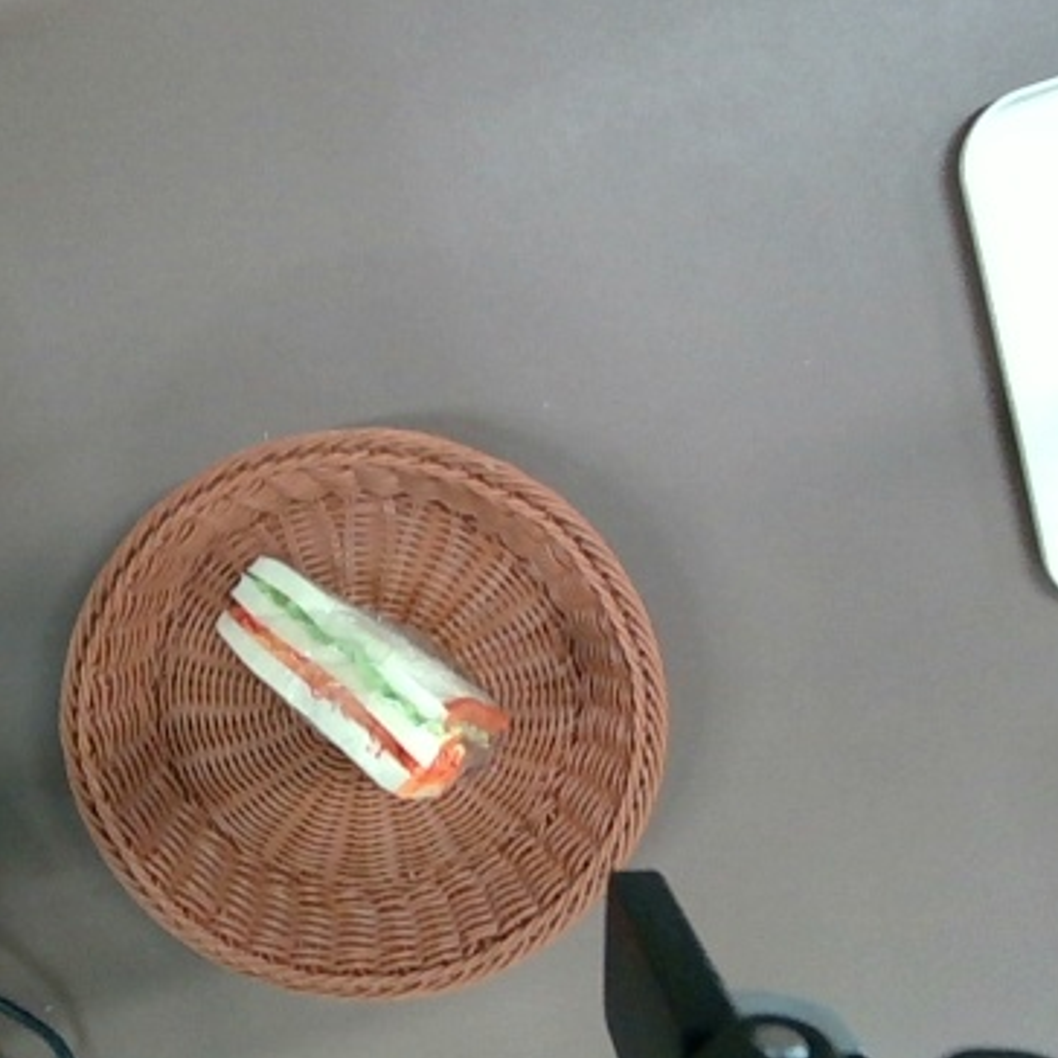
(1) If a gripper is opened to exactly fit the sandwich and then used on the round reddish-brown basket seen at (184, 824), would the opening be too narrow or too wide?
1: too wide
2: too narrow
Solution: 2
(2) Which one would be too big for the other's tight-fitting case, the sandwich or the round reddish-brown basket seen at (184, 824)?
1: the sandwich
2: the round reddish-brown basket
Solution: 2
